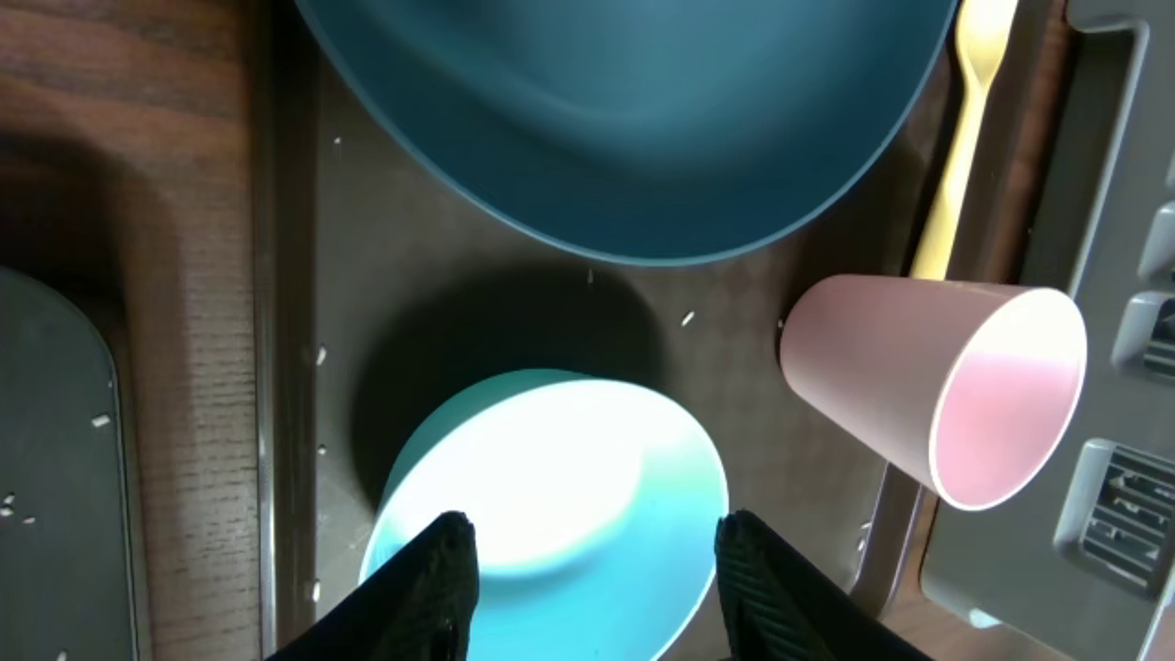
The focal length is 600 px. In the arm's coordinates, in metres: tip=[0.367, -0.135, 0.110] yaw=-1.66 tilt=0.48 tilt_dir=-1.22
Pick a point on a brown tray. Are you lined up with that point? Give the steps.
Brown tray: pixel (401, 283)
Going straight down, the gripper lands at: (439, 352)
Gap right in the picture ≈ -0.011 m
Gap up in the picture ≈ 0.024 m
Picture right, in the arm's axes = (cos(yaw), sin(yaw)) = (cos(-1.66), sin(-1.66)) = (-0.089, -0.996)
Picture up, in the arm's axes = (-sin(yaw), cos(yaw)) = (0.996, -0.089)
Move = gap right · picture right + gap up · picture up = -0.011 · (-0.089, -0.996) + 0.024 · (0.996, -0.089) = (0.025, 0.009) m
Target = tip + move = (0.367, -0.135) + (0.025, 0.009) = (0.392, -0.126) m
Length of the move = √(0.025² + 0.009²) = 0.027 m
Lined up (within 0.02 m)? 0.027 ≥ 0.02, so no
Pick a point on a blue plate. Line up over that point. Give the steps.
Blue plate: pixel (654, 127)
Going straight down, the gripper lands at: (439, 352)
Gap right in the picture ≈ 0.075 m
Gap up in the picture ≈ 0.073 m
Picture right, in the arm's axes = (cos(yaw), sin(yaw)) = (cos(-1.66), sin(-1.66)) = (-0.089, -0.996)
Picture up, in the arm's axes = (-sin(yaw), cos(yaw)) = (0.996, -0.089)
Move = gap right · picture right + gap up · picture up = 0.075 · (-0.089, -0.996) + 0.073 · (0.996, -0.089) = (0.066, -0.081) m
Target = tip + move = (0.367, -0.135) + (0.066, -0.081) = (0.433, -0.216) m
Length of the move = √(0.066² + (-0.081)²) = 0.104 m
Lined up to begin with (within 0.02 m)? 0.104 ≥ 0.02, so no
